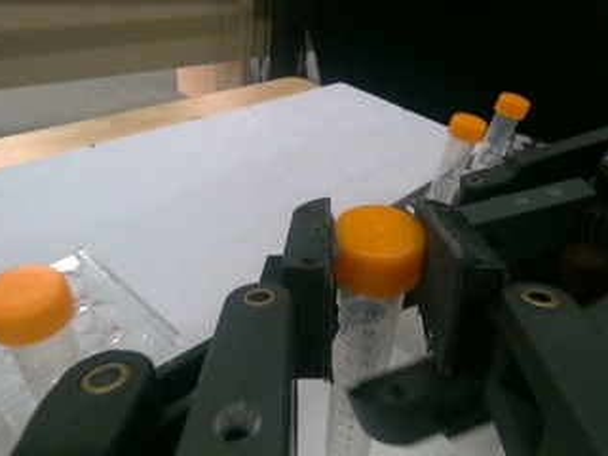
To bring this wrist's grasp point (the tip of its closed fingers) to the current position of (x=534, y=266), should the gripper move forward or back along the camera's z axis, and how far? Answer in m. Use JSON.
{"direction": "forward", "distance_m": 0.028}

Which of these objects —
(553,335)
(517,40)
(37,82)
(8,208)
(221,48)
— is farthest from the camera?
(221,48)

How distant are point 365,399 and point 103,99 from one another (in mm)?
2363

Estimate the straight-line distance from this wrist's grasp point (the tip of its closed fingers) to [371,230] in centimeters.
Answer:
1.0

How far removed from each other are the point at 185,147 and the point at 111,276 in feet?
0.897

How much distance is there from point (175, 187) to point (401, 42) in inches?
41.20

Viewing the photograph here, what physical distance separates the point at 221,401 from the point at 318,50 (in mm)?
1617

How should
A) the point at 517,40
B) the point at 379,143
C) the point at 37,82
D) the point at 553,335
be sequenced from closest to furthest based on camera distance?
the point at 553,335
the point at 379,143
the point at 517,40
the point at 37,82

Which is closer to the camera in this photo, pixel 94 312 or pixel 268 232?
pixel 94 312

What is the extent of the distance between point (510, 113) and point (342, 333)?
24.3cm

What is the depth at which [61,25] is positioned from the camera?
1335 millimetres

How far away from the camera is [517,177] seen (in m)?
0.137

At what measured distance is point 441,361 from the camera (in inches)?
3.51

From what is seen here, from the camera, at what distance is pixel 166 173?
39.7 cm

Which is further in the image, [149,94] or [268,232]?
[149,94]

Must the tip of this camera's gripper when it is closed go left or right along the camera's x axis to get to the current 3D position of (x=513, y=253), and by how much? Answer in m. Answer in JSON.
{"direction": "right", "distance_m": 0.054}

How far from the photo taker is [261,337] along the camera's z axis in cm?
6.2

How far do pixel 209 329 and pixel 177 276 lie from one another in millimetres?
54

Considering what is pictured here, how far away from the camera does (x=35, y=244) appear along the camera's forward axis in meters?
0.305

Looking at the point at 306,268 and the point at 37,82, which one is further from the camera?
the point at 37,82

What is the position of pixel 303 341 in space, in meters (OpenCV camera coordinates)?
(0.000, 0.022, 0.080)

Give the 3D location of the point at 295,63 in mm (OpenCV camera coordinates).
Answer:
(-30, -619, 1557)

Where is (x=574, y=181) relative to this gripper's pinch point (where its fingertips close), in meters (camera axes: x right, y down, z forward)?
(0.068, -0.017, 0.014)

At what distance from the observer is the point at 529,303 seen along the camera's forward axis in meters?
0.067

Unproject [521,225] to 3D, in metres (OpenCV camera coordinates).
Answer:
(0.069, -0.001, 0.127)

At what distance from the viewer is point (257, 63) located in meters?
1.856

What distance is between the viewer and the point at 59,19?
1.326 m
